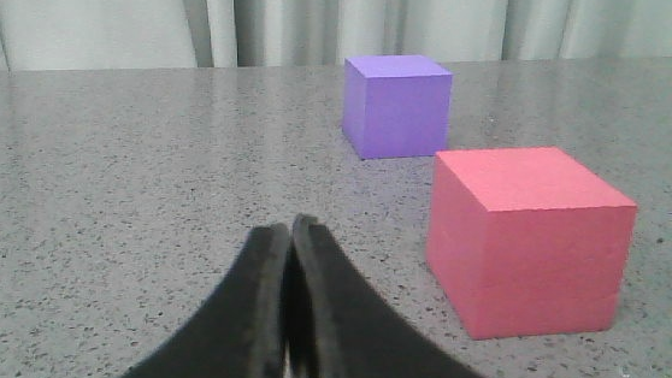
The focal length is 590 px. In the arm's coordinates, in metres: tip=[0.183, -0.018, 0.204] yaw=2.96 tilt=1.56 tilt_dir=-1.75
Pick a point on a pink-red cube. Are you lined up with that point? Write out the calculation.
Pink-red cube: pixel (531, 231)
Where the gripper would land if it went straight down: (285, 298)
Error right in the image ≈ 0.097 m
Error up in the image ≈ 0.104 m
Image right, in the arm's axes = (cos(yaw), sin(yaw)) = (cos(2.96), sin(2.96)) = (-0.984, 0.181)
Image up, in the arm's axes = (-sin(yaw), cos(yaw)) = (-0.181, -0.984)
Move = error right × image right + error up × image up = 0.097 × (-0.984, 0.181) + 0.104 × (-0.181, -0.984) = (-0.114, -0.085) m
Goal = tip + move = (0.183, -0.018) + (-0.114, -0.085) = (0.069, -0.103) m
Length of the move = √((-0.114)² + (-0.085)²) = 0.142 m
Lined up (within 0.02 m)? 0.142 ≥ 0.02, so no
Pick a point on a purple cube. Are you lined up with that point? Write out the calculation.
Purple cube: pixel (398, 94)
Where the gripper would land if it went straight down: (285, 298)
Error right in the image ≈ 0.079 m
Error up in the image ≈ 0.288 m
Image right, in the arm's axes = (cos(yaw), sin(yaw)) = (cos(2.96), sin(2.96)) = (-0.984, 0.181)
Image up, in the arm's axes = (-sin(yaw), cos(yaw)) = (-0.181, -0.984)
Move = error right × image right + error up × image up = 0.079 × (-0.984, 0.181) + 0.288 × (-0.181, -0.984) = (-0.130, -0.269) m
Goal = tip + move = (0.183, -0.018) + (-0.130, -0.269) = (0.053, -0.287) m
Length of the move = √((-0.130)² + (-0.269)²) = 0.299 m
Lined up (within 0.02 m)? 0.299 ≥ 0.02, so no
